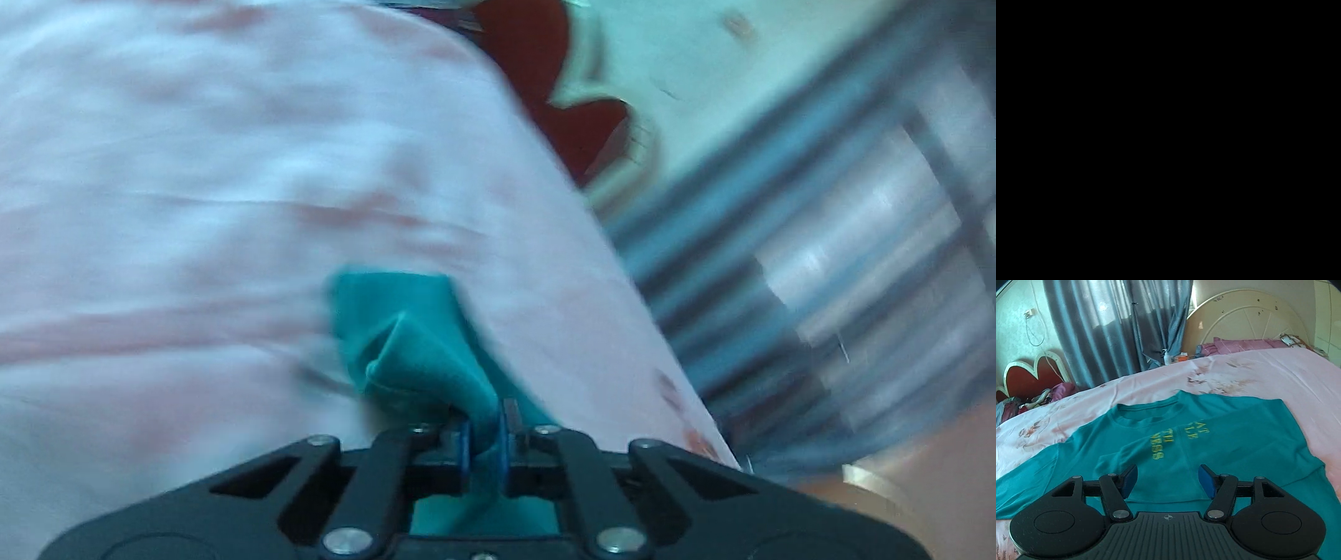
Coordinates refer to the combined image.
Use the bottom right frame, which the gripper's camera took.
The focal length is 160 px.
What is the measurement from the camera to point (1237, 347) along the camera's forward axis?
1205mm

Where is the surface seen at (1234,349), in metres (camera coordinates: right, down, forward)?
(0.573, -0.695, 1.185)

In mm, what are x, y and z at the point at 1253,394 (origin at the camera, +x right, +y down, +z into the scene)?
(194, -78, 324)

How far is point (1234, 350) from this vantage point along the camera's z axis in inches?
46.37

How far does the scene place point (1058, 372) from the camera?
1275 millimetres

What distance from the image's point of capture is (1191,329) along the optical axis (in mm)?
1250

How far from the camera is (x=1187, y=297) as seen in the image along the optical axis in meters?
1.012

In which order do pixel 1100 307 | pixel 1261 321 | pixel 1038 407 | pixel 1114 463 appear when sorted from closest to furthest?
pixel 1114 463
pixel 1038 407
pixel 1100 307
pixel 1261 321

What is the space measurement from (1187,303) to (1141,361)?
2.288ft

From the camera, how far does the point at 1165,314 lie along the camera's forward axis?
45.31 inches

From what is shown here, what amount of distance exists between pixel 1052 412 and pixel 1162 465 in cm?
43.9

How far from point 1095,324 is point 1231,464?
150.6cm

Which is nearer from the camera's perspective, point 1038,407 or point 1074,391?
point 1038,407

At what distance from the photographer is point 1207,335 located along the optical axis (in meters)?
1.291

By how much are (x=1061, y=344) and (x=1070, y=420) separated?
1.274 m

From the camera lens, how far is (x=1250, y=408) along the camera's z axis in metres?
0.288

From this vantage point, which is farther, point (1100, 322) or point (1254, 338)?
point (1254, 338)
